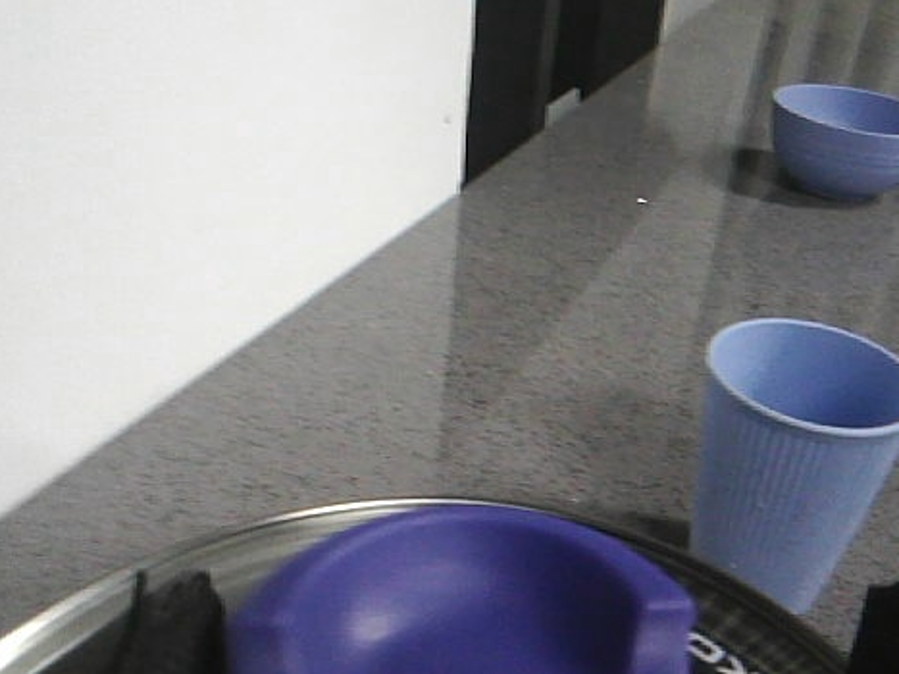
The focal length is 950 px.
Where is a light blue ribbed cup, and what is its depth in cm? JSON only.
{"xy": [799, 463], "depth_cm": 34.8}
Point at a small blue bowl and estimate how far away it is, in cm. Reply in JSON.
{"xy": [849, 143], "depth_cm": 79.5}
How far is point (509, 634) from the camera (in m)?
0.124
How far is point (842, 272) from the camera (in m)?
0.718
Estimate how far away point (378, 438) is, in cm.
47.4
